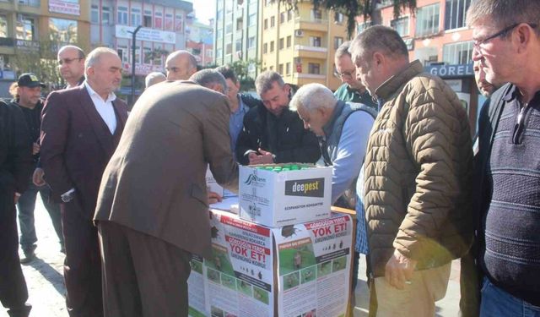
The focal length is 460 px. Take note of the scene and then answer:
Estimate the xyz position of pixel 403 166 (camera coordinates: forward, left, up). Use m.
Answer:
(1.96, -0.57, -0.03)

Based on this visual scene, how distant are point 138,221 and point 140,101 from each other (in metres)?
0.71

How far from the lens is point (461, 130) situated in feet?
6.47

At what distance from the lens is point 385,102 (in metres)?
2.17

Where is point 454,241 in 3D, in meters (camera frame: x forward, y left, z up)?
(2.00, -0.80, -0.36)

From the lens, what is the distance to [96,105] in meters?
3.36

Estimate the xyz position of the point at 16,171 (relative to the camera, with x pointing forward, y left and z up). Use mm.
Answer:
(3275, 1805, -90)

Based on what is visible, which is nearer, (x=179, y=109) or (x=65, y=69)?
(x=179, y=109)

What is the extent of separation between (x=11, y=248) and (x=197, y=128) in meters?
1.79

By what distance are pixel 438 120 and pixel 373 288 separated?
3.25 feet

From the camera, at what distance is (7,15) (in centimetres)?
3866

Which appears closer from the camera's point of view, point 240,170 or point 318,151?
point 240,170

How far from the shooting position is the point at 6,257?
3184mm

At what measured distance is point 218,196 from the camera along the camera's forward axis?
2.98 m

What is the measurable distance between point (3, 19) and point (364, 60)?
44.6 metres

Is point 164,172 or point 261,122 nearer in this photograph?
point 164,172

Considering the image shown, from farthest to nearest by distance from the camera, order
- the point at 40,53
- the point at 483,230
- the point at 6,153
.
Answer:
the point at 40,53 > the point at 6,153 > the point at 483,230

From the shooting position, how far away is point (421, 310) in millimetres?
2098

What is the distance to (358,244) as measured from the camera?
2834 mm

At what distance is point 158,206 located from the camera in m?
2.34

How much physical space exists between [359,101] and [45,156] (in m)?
2.61

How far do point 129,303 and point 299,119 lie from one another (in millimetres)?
2020

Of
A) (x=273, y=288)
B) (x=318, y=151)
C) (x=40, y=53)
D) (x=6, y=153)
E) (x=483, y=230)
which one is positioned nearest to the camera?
(x=483, y=230)
